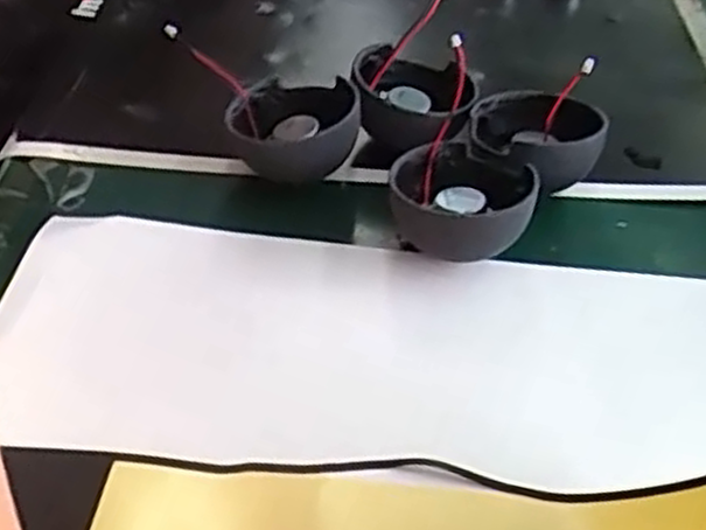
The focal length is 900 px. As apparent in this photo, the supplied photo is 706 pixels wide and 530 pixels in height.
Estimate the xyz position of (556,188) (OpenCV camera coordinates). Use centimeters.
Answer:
(9.5, -3.6, 42.2)

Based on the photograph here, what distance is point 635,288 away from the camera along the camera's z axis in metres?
0.39

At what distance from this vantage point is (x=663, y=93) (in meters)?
0.53

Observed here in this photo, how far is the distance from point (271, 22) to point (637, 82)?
0.23 m

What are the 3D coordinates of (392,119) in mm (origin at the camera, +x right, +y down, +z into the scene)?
(19, -68, 422)

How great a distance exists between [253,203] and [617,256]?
0.544ft

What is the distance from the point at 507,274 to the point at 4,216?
22.1 centimetres

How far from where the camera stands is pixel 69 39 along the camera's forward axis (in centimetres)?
63.9

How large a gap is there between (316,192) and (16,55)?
0.31 meters

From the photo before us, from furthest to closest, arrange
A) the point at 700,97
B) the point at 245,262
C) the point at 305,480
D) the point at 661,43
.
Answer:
the point at 661,43, the point at 700,97, the point at 245,262, the point at 305,480

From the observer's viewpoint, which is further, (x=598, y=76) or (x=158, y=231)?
(x=598, y=76)

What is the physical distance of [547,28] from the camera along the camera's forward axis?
594 millimetres

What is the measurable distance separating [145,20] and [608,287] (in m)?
0.32

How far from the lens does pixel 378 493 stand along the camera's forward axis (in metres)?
0.30

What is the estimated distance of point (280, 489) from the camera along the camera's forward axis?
11.91 inches

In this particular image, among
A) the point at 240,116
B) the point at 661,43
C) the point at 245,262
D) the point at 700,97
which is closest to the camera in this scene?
the point at 245,262

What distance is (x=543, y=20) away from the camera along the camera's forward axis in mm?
602

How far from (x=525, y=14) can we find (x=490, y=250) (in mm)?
286

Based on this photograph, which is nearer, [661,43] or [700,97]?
[700,97]

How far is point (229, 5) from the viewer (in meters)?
0.61

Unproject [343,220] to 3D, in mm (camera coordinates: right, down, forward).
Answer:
(-4, -21, 417)

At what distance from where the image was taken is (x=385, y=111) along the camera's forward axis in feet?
1.38

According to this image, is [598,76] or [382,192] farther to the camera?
[598,76]
